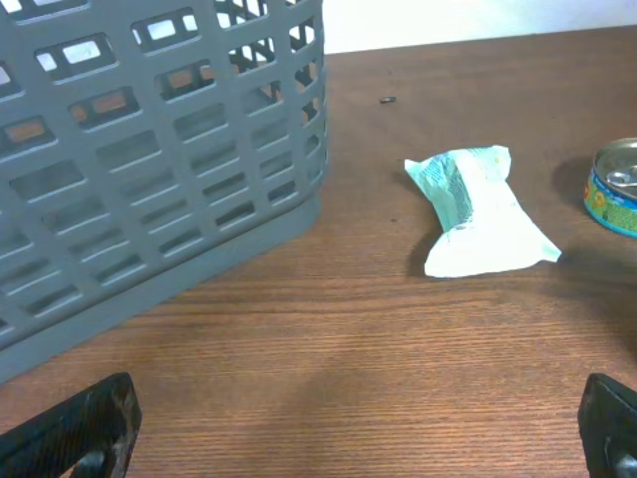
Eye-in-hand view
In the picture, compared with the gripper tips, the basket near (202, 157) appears higher.
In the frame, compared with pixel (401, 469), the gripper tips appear higher.
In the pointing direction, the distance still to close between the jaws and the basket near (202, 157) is 0.17 m.
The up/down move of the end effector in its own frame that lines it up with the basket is 0.01 m up.
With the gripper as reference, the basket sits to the left.
